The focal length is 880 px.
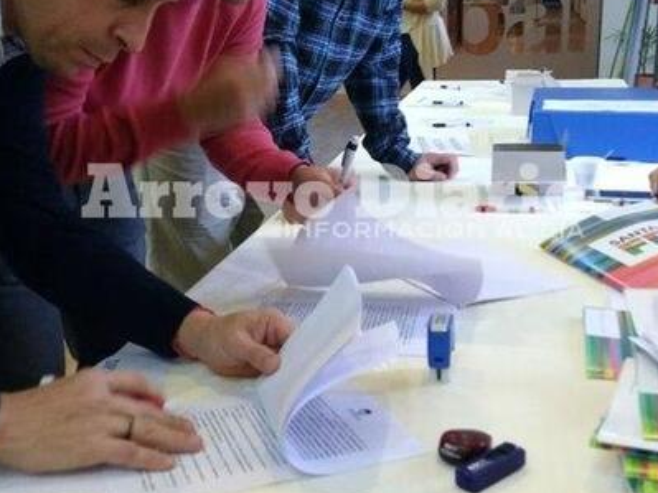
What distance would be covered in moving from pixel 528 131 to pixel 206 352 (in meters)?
1.48

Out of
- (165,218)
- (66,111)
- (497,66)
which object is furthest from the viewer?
(497,66)

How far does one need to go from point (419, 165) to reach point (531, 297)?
0.76 m

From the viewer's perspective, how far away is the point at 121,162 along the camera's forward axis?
54.7 inches

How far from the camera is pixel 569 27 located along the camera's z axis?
6.07 metres

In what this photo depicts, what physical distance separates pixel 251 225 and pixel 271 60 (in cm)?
54

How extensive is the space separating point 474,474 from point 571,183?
3.81 feet

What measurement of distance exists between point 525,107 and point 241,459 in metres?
2.01

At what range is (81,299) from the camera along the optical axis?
1005 millimetres

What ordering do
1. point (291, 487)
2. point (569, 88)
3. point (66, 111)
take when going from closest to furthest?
1. point (291, 487)
2. point (66, 111)
3. point (569, 88)

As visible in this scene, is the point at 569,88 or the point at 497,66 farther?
the point at 497,66

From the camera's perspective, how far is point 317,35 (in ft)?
5.95

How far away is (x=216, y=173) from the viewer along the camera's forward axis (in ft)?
6.68

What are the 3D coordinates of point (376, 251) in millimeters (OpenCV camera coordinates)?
(63, 6, 1162)

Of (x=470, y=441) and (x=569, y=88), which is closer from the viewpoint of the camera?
(x=470, y=441)

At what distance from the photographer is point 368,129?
78.8 inches

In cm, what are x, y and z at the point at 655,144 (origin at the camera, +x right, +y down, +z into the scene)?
(74, -23, 198)

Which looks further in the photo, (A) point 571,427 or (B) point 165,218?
(B) point 165,218

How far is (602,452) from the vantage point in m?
0.77

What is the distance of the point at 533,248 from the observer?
1388 millimetres

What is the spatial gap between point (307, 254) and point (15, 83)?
1.44 feet

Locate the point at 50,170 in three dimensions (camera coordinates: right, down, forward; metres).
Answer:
(-0.33, -0.09, 1.04)

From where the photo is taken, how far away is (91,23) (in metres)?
0.80
